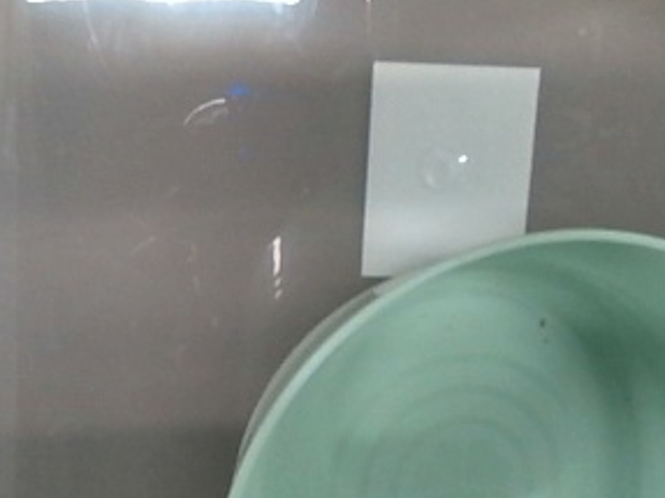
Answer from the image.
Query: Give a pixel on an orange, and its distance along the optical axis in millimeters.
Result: This photo doesn't show any orange.
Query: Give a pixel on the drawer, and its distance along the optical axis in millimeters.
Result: This photo doesn't show any drawer.
